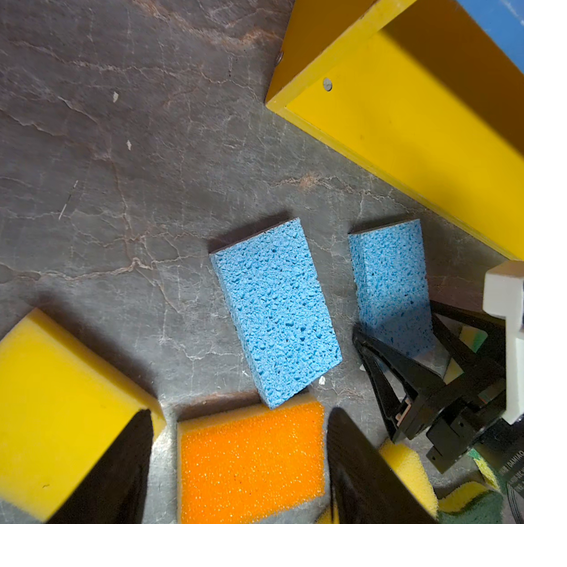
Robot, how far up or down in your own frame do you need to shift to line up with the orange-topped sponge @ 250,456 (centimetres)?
Down: 13.3cm.
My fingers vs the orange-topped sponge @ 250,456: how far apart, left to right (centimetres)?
Right: 1.0cm.
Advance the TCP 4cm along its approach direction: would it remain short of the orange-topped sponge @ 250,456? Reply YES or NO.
YES.
